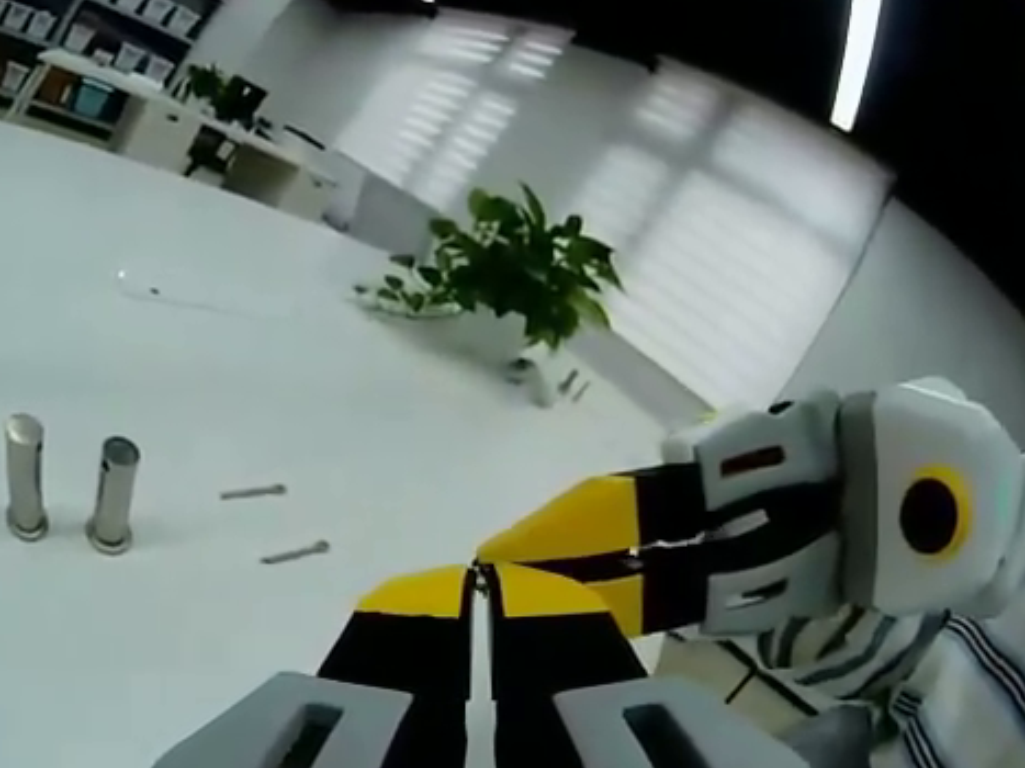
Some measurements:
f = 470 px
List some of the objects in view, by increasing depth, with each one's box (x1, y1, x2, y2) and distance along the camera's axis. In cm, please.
1. green potted plant: [356, 187, 621, 362]; 89.5 cm
2. white desk: [7, 48, 331, 219]; 190.4 cm
3. black computer monitor: [215, 77, 268, 125]; 272.0 cm
4. white box: [167, 7, 200, 37]; 293.0 cm

